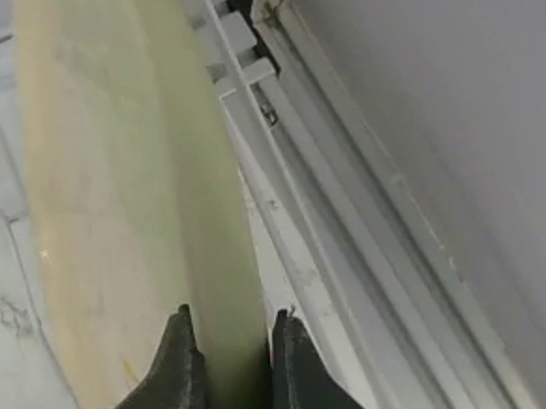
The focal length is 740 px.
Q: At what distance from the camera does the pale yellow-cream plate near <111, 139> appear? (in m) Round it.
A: 0.21 m
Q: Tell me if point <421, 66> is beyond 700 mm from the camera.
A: nope
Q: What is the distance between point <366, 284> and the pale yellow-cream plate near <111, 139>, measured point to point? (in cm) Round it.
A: 17 cm
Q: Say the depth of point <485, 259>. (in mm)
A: 332 mm
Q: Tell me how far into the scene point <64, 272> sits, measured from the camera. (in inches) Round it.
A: 11 in
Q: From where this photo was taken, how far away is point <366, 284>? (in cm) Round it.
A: 35 cm
